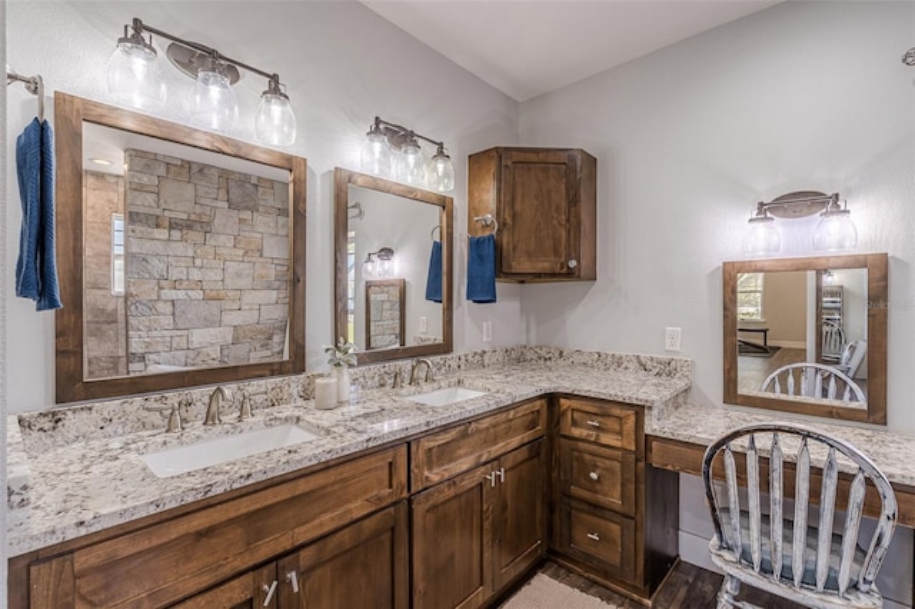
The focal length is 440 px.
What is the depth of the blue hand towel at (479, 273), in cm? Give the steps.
Edges: (481, 235), (481, 303)
True span ≈ 38.9 cm
Apparent span = 303 − 235 = 68 px
Depth = focal length × true span / apparent span = 440 × 38.9 / 68 = 251.7 cm
